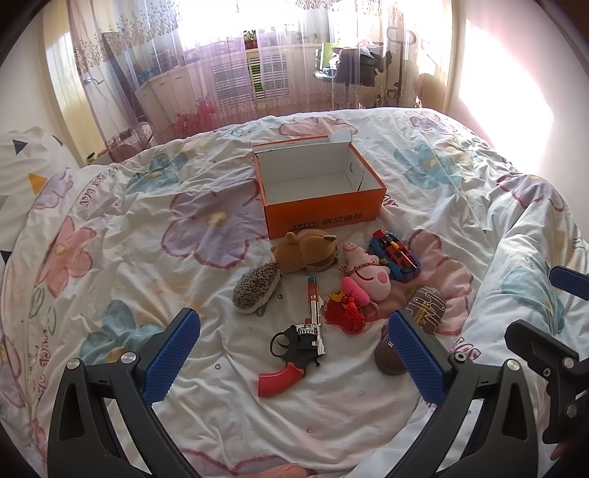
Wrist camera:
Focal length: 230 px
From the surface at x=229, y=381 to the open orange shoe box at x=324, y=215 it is 12 inches.
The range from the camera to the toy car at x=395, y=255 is 14 inches.
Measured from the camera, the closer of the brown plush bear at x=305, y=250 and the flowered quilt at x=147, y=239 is the brown plush bear.
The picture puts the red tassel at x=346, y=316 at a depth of 12 inches.
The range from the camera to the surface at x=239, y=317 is 13 inches.
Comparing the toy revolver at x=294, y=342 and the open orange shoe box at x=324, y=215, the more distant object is the open orange shoe box.
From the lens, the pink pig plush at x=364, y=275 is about 13 inches away.
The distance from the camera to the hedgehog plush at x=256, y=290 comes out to 12 inches.
